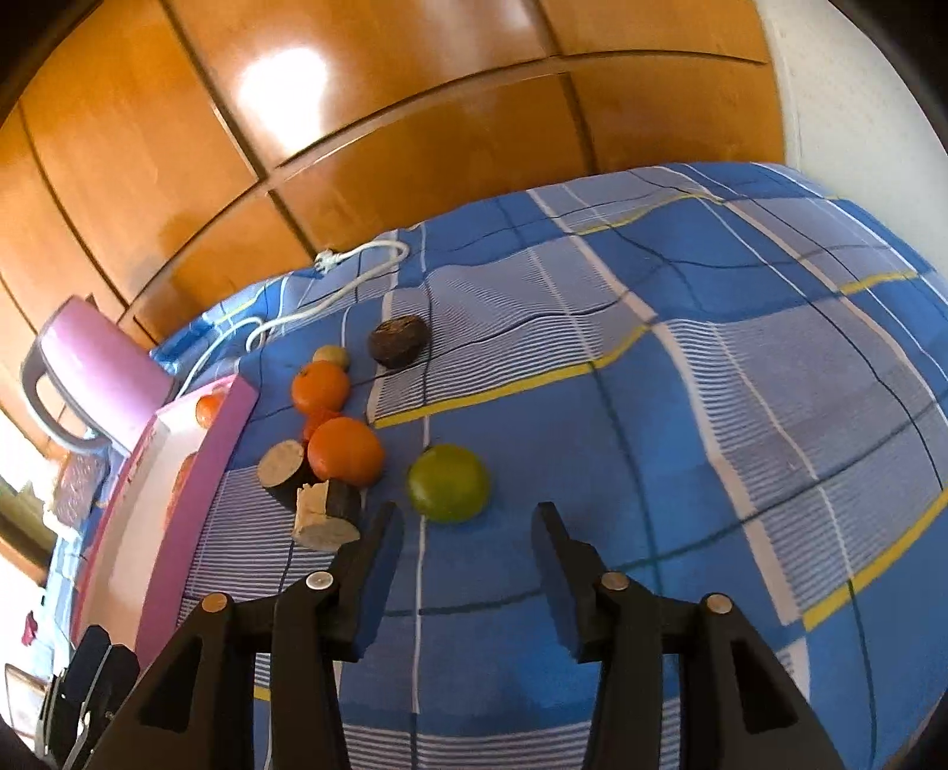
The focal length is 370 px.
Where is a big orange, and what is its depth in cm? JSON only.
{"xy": [343, 450], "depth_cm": 16.5}
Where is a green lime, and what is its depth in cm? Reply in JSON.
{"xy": [449, 485], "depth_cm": 13.9}
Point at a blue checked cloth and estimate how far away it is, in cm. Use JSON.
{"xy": [705, 359], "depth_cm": 14.7}
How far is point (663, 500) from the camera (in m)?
0.118
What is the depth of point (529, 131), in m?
0.339
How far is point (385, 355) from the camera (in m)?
0.233
